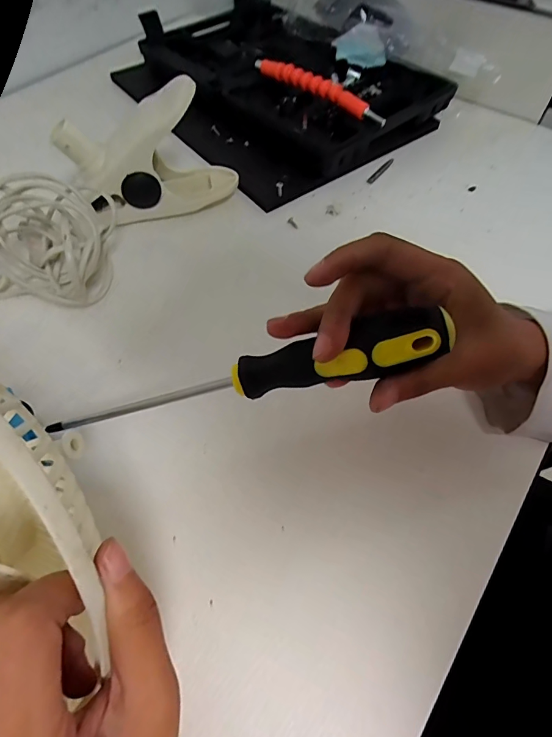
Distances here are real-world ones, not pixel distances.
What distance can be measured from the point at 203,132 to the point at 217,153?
29mm

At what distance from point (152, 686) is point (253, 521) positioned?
12.5cm

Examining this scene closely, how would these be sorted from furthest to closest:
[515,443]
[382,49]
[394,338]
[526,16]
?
[382,49], [526,16], [515,443], [394,338]

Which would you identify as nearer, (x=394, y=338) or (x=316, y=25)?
(x=394, y=338)

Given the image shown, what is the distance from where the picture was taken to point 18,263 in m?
0.335

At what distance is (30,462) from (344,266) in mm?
140

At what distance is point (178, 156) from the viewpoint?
1.539 ft

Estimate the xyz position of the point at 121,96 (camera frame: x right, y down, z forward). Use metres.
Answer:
(-0.207, -0.363, 0.550)

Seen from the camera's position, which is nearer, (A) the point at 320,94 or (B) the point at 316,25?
(A) the point at 320,94

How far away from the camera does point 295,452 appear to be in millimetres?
266

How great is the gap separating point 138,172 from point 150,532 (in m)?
0.287

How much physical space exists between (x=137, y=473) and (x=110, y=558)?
0.368 feet

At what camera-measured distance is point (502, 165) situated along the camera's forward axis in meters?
0.453

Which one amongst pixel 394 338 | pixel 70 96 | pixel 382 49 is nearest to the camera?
pixel 394 338

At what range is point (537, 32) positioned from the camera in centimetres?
45.2

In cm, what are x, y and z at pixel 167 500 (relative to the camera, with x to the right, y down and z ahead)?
(-6.5, 7.9, 24.7)

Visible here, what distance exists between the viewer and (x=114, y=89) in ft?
1.786

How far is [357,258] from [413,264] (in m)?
0.029

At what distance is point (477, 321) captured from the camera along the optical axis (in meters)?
0.203

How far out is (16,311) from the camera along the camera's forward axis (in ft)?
1.070

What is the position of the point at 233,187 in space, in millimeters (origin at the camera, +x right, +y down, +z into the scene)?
(-41, -173, 393)

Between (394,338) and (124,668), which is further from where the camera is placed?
(394,338)

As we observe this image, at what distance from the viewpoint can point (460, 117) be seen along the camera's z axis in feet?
1.635
